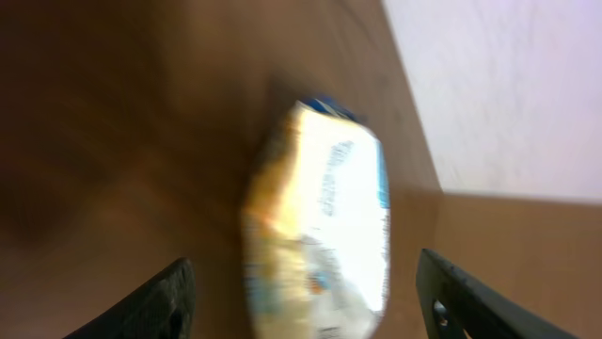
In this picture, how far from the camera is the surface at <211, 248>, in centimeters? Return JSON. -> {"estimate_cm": 18.1}
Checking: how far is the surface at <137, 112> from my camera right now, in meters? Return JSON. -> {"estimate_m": 0.140}
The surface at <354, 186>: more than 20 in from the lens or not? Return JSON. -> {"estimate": false}
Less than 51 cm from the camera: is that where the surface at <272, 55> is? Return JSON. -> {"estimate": true}
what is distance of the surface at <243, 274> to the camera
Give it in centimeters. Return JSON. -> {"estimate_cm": 20.5}
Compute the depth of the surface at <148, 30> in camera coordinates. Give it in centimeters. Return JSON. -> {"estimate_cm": 14.2}
